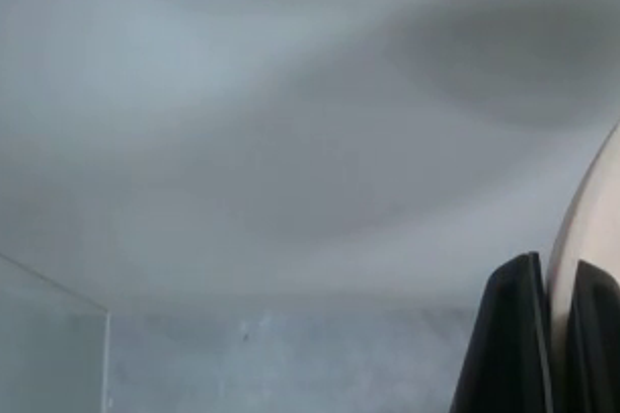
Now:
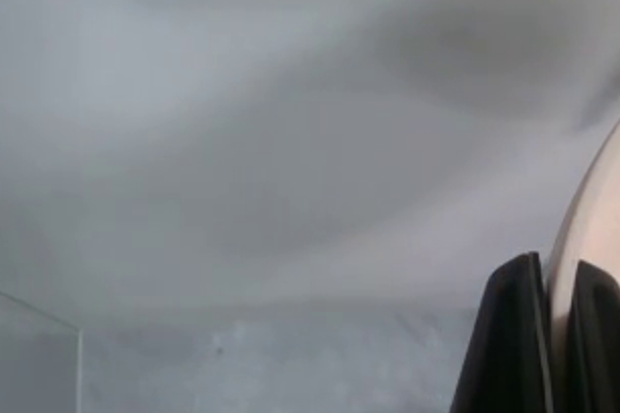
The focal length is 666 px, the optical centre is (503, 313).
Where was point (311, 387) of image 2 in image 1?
[334, 378]
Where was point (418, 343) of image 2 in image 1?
[443, 338]
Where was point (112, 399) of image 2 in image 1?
[136, 382]
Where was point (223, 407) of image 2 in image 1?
[246, 395]
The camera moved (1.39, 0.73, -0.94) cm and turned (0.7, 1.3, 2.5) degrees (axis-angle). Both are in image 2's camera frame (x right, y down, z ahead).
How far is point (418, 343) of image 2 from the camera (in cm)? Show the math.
In image 1: (443, 338)
Lens distortion: small
Without the rotation = (443, 338) rotated by (-0.7, -1.3, -2.5) degrees = (429, 349)
Disparity in x = 429 - 418 = 11 px
Pixels from centre = 429 - 503 = -74 px
Depth = (focal length * move right - pixels from centre * move ahead) / disparity = (666 * 1.39 - (-74) * (-0.94)) / 11 = (925.74 - 69.56) / 11 = 856.18 / 11 = 77.8 cm
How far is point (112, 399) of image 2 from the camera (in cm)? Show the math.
In image 1: (136, 382)
Lens distortion: small
Without the rotation = (136, 382) rotated by (-0.7, -1.3, -2.5) degrees = (119, 408)
Disparity in y = 408 - 399 = 9 px, too small to triangulate
Estimated depth ≈ 67.8 cm
